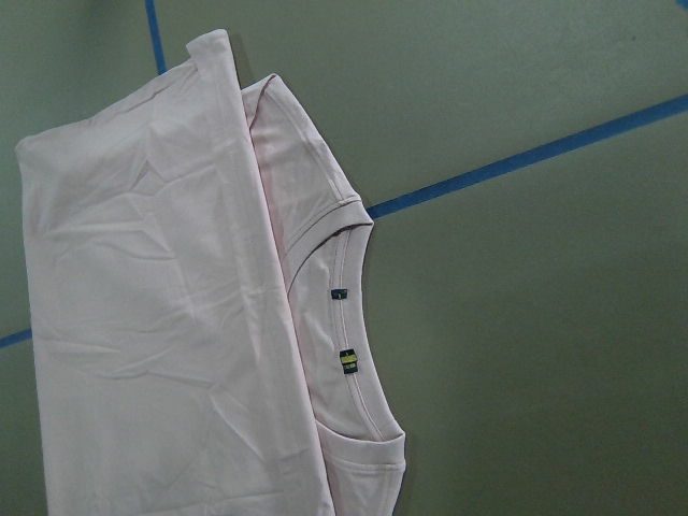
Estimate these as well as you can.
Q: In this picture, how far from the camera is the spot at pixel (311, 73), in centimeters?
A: ~40.8cm
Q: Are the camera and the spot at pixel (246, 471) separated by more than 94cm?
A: no
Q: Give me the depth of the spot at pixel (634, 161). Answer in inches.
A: ~12.3in
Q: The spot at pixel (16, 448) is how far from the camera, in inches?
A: ~19.3in
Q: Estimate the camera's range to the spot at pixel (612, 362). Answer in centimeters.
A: ~30.5cm
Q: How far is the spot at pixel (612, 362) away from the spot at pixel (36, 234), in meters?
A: ~0.531m
